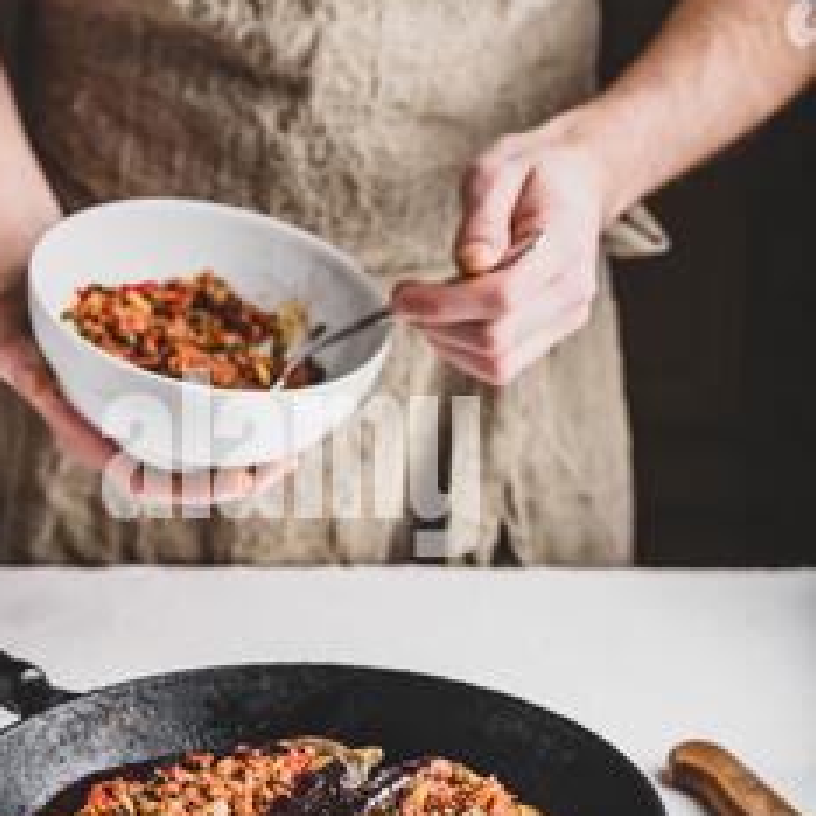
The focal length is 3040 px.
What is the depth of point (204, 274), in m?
1.485
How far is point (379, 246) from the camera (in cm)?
164.0
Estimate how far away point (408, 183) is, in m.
1.629
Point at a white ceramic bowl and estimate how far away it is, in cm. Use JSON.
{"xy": [253, 278], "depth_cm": 149.7}
